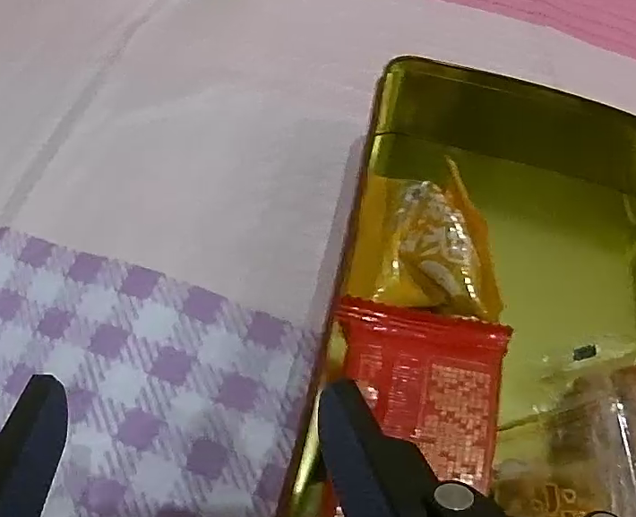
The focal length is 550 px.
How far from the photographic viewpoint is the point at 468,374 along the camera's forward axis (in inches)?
6.80

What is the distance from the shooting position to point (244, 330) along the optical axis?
0.665 feet

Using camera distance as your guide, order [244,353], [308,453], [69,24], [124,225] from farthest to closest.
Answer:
[69,24] → [124,225] → [244,353] → [308,453]

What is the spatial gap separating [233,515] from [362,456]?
95 millimetres

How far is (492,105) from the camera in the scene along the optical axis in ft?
0.757

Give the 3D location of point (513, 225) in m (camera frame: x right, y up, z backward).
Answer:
(0.089, 0.014, -0.238)

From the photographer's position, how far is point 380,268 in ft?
0.654

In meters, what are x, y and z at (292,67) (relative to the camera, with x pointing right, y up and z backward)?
(-0.011, 0.101, -0.283)

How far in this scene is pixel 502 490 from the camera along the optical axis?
0.166m

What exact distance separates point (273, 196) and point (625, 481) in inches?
7.20

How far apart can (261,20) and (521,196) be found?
0.178 metres

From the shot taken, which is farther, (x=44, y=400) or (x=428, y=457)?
(x=428, y=457)

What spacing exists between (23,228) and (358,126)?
164 millimetres

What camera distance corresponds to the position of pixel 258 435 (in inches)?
7.22

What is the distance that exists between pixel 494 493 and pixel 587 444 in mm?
40

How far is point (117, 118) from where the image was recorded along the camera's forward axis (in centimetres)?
25.4

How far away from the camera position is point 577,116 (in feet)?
0.736

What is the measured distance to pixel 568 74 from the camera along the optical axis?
0.991 feet

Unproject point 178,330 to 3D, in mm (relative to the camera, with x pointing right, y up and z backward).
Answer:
(-51, -27, -199)

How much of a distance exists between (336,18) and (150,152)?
0.146 metres

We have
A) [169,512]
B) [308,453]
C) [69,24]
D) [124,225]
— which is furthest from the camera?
[69,24]

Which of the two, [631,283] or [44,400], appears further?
[631,283]

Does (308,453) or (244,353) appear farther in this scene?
(244,353)
